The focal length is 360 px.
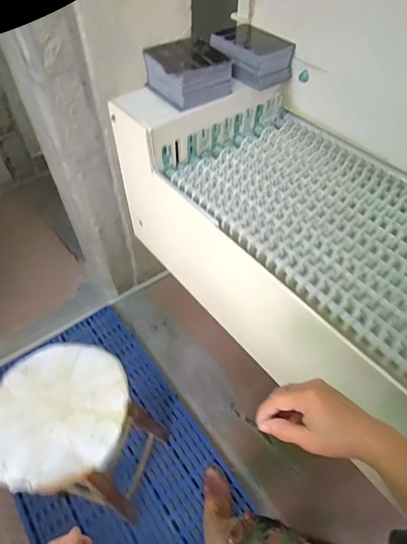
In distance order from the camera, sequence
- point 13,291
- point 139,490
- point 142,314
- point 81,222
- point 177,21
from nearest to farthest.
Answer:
point 177,21 → point 139,490 → point 81,222 → point 142,314 → point 13,291

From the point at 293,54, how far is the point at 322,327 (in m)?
0.651

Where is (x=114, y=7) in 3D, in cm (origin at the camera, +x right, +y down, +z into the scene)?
(-22.6, -67.1, 91.3)

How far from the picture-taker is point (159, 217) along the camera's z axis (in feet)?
2.928

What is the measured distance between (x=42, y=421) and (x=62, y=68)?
0.833 m

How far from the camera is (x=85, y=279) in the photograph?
1.695 metres

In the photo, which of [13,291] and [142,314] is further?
[13,291]

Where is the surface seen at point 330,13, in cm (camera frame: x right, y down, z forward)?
(25.8, -52.2, 72.7)

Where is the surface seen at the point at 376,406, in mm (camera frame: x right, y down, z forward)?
(259, 202, 540)

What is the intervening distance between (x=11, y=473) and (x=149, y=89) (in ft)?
2.730

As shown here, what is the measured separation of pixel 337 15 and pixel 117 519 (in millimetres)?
1441

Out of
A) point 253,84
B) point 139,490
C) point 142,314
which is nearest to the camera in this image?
point 253,84

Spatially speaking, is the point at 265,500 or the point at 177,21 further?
the point at 265,500

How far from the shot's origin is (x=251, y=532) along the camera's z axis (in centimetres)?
69.9

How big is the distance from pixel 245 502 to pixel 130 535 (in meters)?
0.372

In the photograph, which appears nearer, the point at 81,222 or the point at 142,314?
the point at 81,222

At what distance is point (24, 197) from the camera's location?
2.234m

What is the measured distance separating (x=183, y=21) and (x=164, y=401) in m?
1.271

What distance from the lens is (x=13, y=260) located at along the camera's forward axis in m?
2.147

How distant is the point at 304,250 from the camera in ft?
2.162

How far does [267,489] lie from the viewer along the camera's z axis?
49.18 inches

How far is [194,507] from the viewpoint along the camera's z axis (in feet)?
3.847

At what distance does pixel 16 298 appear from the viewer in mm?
2055
